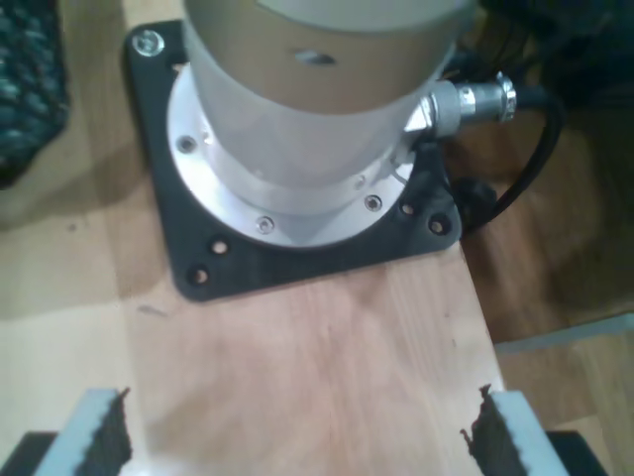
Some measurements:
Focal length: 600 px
> How far off is the spot at [543, 300] from whoever took this picture (cm)? Round it.
Roughly 114 centimeters.
> How far apart, point to point, are the spot at [35, 398] and the spot at [353, 191] (cm)? Round it.
I get 17 centimeters.
> Determine the distance from the spot at [448, 251] to the spot at [432, 438]. (in cm) Round it.
Around 9 centimeters, point to point.
> Quick check: how far is the spot at [543, 300] from the spot at [570, 413] (cm)? Round it.
About 21 centimeters, straight-line.
> Find the depth of the spot at [35, 398]. (in cm) Round it.
Its depth is about 27 centimeters.
